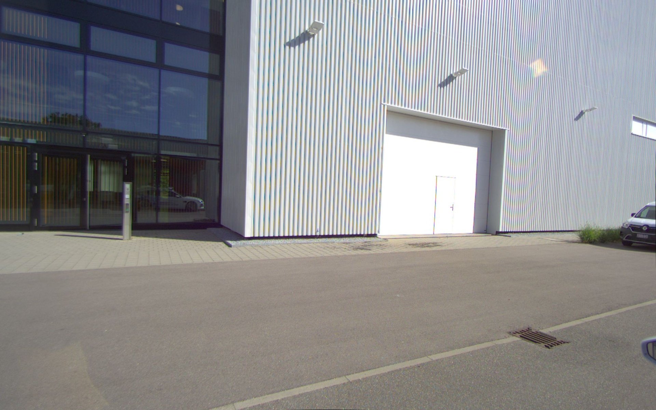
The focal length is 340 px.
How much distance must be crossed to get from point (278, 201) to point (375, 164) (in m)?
3.65

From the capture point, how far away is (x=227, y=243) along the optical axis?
871 centimetres

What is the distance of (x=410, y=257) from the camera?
320 inches

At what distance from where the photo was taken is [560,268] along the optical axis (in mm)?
7898

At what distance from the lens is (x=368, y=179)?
11.3 metres

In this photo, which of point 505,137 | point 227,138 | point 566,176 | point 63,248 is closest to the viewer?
point 63,248

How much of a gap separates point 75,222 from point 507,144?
54.3 feet

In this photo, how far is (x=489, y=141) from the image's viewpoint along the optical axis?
15.0 m

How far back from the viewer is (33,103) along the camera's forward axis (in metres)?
9.92

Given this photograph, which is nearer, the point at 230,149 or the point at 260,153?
the point at 260,153

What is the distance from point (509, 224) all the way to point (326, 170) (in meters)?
9.51

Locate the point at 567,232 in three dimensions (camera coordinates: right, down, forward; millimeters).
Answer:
(11175, 1123, 15844)

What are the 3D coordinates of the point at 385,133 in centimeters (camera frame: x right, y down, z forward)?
(203, -261, 1231)

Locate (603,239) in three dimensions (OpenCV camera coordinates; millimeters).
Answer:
(11174, 1256, 13764)

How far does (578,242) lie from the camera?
498 inches

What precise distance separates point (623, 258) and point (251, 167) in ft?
35.5

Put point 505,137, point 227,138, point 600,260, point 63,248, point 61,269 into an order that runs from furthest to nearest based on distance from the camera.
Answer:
point 505,137, point 227,138, point 600,260, point 63,248, point 61,269

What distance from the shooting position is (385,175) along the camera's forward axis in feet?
40.7

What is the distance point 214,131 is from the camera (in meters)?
13.6

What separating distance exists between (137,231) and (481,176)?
13521 mm

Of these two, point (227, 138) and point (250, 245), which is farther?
point (227, 138)

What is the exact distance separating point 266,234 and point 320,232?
1743 millimetres

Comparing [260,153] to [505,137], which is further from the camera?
[505,137]
